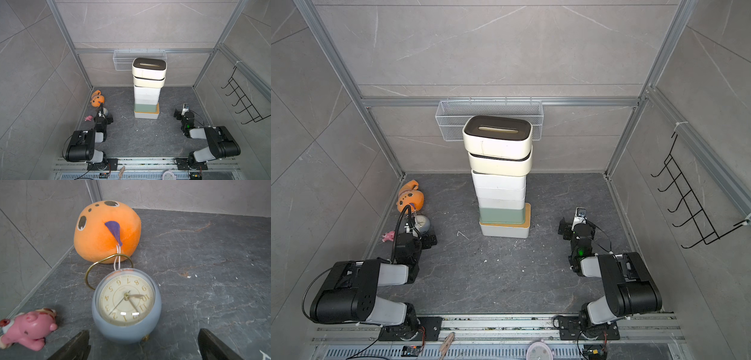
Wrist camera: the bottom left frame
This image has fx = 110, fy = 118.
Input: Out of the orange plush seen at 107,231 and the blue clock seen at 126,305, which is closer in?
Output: blue clock
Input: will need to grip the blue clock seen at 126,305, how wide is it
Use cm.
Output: 8.0
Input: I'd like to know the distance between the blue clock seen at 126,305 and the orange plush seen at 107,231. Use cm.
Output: 10.2
